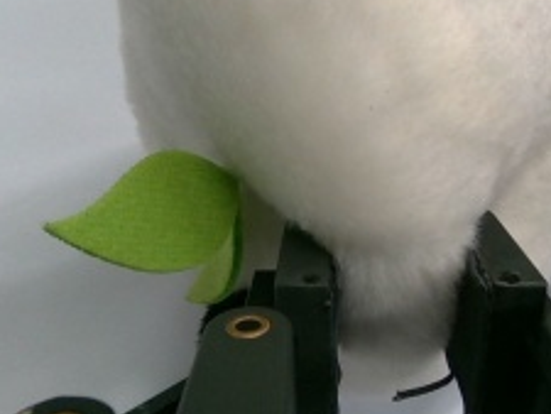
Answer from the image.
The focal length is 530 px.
### Is the camera more than 6 inches away from point (505, 155)? (Y/N)
N

### Tell me if point (47, 390) is farther away than point (517, 69). (Y/N)
Y

### How far into the scene is point (522, 216), counting from the camera? Measure in inches.
4.1 inches

### is point (491, 395) closer than 7 inches to the camera
(Y/N)
Y

### Camera distance of point (155, 331)? Measure in inches.
5.9 inches

### Quick one: depth of point (231, 265)? Measure in inches.
3.9 inches

